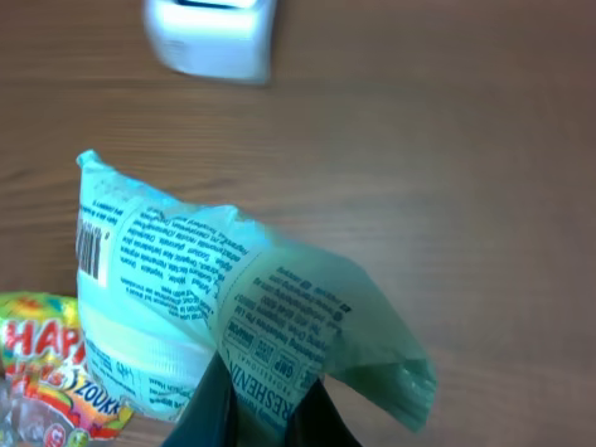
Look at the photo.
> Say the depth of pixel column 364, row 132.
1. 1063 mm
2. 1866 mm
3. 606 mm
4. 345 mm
4. 345 mm
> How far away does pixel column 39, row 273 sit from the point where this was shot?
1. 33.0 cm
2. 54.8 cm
1. 33.0 cm
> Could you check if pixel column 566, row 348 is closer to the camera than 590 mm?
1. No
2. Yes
2. Yes
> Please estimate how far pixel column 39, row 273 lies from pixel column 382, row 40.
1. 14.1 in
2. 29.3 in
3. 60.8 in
1. 14.1 in
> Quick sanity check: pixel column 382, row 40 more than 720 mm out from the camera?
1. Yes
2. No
2. No
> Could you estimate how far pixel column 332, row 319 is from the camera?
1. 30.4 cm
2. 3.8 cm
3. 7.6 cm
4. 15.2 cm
3. 7.6 cm
